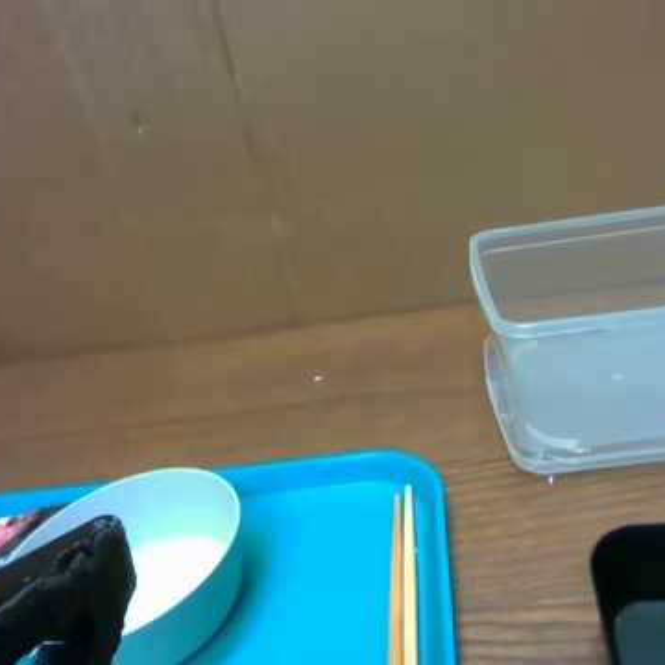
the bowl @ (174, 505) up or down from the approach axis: down
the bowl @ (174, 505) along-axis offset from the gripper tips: 20.8 centimetres
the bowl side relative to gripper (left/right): left
